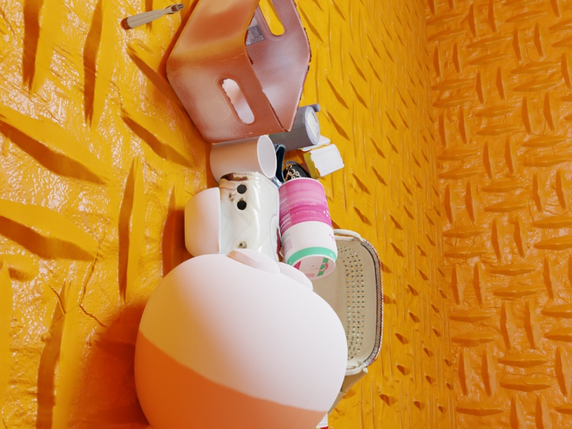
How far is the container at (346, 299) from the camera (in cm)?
116.2
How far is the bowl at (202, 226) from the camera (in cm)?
93.8
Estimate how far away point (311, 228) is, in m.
1.03
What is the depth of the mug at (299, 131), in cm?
128.0
